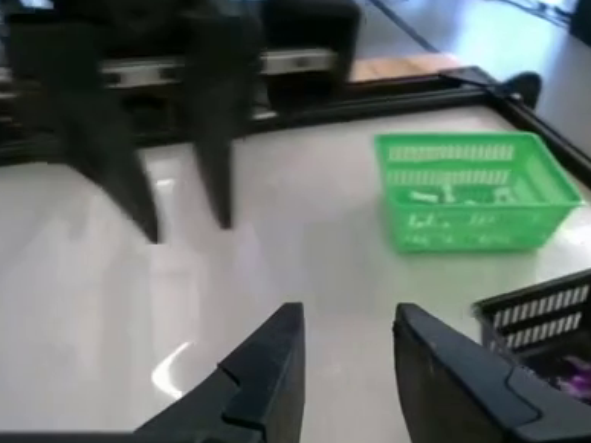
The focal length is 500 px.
Which side of centre would the black basket near (x=582, y=316) appear on in a copy of this photo wrongly mirrored left-to-right twice, right or left?
A) right B) left
A)
After spinning the image half a turn, is the black basket near (x=582, y=316) on the right-hand side?
A) no B) yes
A)
